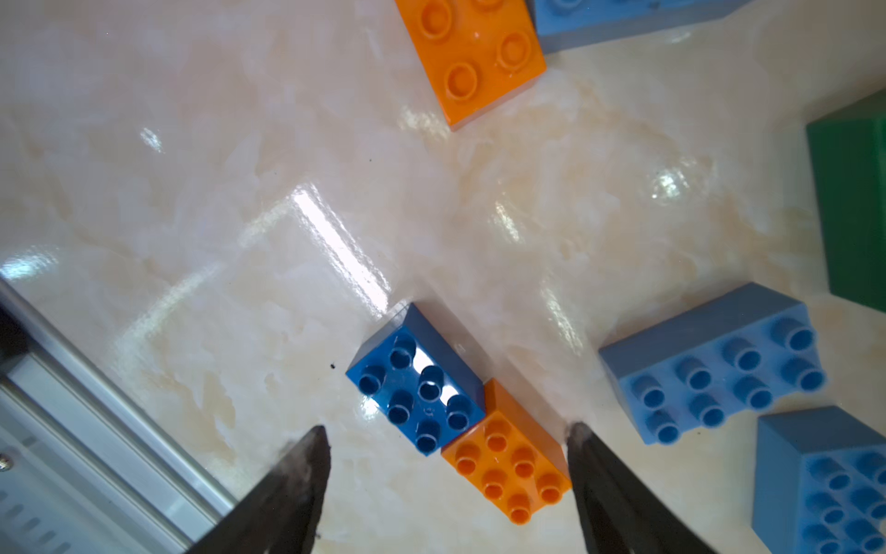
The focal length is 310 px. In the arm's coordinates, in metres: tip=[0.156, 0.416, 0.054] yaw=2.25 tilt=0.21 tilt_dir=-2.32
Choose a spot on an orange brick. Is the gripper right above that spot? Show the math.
Orange brick: pixel (505, 454)
Where the gripper would land: (448, 394)
Offset right in the picture ≈ 0.023 m
Offset up in the picture ≈ -0.027 m
Picture right, in the arm's axes = (cos(yaw), sin(yaw)) = (cos(2.25), sin(2.25)) = (-0.628, 0.778)
Picture up, in the arm's axes = (-sin(yaw), cos(yaw)) = (-0.778, -0.628)
Move = offset right × picture right + offset up × picture up = 0.023 × (-0.628, 0.778) + (-0.027) × (-0.778, -0.628) = (0.007, 0.035) m
Target = tip + move = (0.156, 0.416) + (0.007, 0.035) = (0.163, 0.451) m
Length of the move = √(0.007² + 0.035²) = 0.036 m
Lined up (within 0.02 m)? 0.036 ≥ 0.02, so no
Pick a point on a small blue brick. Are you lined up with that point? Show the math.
Small blue brick: pixel (727, 356)
Where the gripper would land: (448, 394)
Offset right in the picture ≈ 0.097 m
Offset up in the picture ≈ 0.018 m
Picture right, in the arm's axes = (cos(yaw), sin(yaw)) = (cos(2.25), sin(2.25)) = (-0.628, 0.778)
Picture up, in the arm's axes = (-sin(yaw), cos(yaw)) = (-0.778, -0.628)
Move = offset right × picture right + offset up × picture up = 0.097 × (-0.628, 0.778) + 0.018 × (-0.778, -0.628) = (-0.075, 0.064) m
Target = tip + move = (0.156, 0.416) + (-0.075, 0.064) = (0.081, 0.480) m
Length of the move = √((-0.075)² + 0.064²) = 0.099 m
Lined up (within 0.02 m)? 0.099 ≥ 0.02, so no
